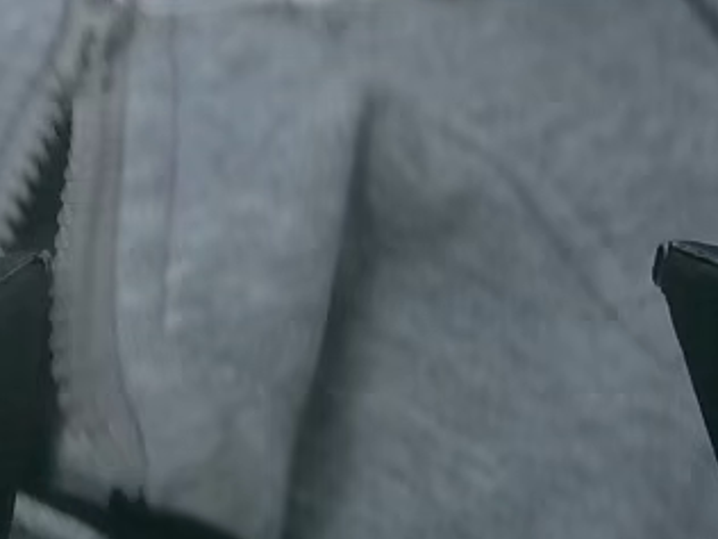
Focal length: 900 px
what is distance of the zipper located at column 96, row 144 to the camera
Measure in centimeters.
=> 13.5cm
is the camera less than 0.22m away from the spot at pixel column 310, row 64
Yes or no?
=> yes
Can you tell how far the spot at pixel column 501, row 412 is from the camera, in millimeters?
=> 147mm
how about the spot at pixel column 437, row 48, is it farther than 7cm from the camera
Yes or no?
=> yes
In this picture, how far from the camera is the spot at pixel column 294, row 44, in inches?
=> 6.1in
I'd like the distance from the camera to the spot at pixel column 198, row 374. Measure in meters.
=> 0.120m
